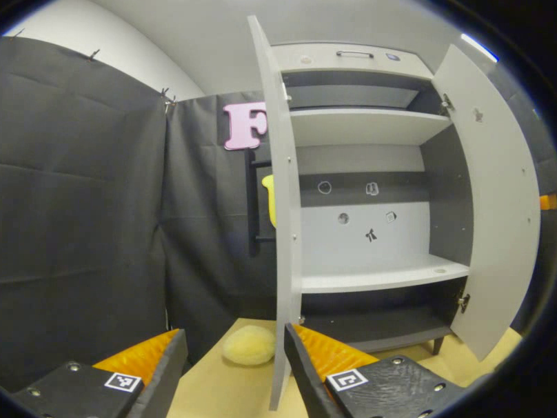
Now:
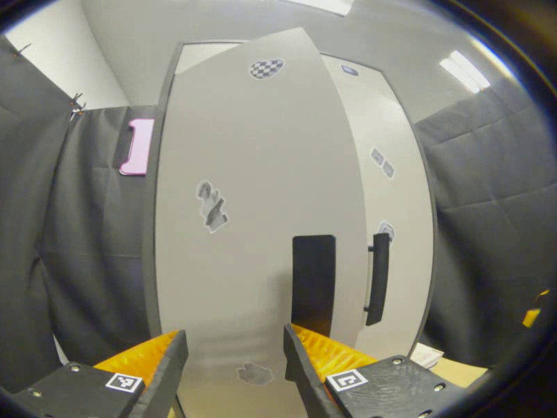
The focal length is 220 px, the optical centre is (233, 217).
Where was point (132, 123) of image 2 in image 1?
[225, 108]
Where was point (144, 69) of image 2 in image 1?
[209, 56]
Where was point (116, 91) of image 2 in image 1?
[189, 83]
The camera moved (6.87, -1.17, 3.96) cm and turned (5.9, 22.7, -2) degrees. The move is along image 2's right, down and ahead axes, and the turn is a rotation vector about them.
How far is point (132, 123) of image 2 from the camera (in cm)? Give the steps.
In image 1: (225, 108)
Lens distortion: too large to triangulate
Estimated depth ~ 95.9 cm
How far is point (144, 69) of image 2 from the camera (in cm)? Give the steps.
In image 1: (209, 56)
Lens distortion: too large to triangulate
Estimated depth ~ 195.7 cm
